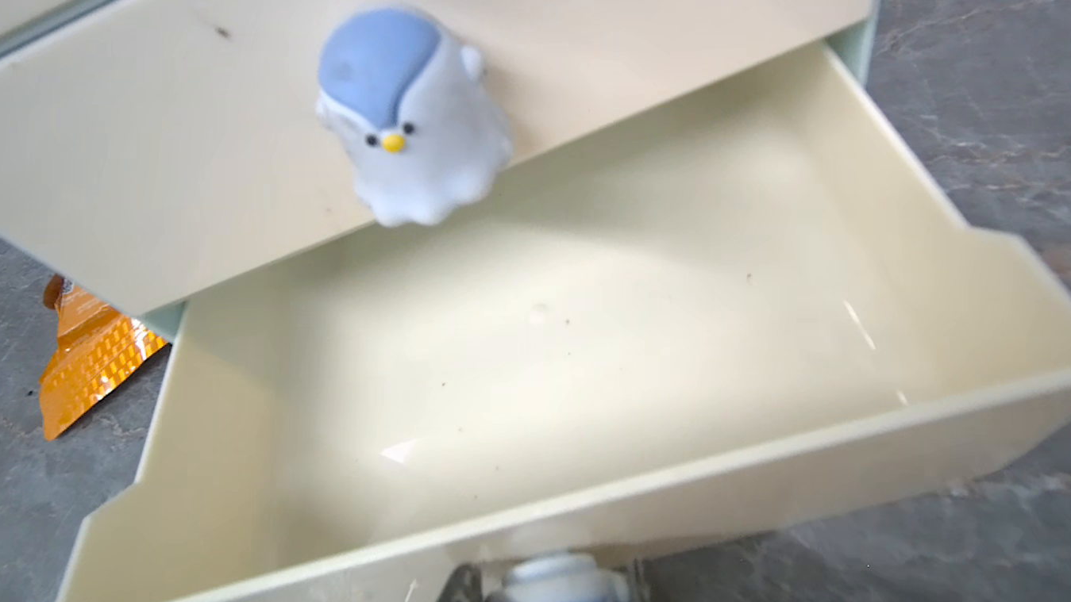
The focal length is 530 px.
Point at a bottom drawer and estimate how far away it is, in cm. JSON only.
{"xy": [714, 336], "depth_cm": 13.4}
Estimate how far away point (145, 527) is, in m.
0.111
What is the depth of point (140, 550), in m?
0.109
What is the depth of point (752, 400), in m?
0.124
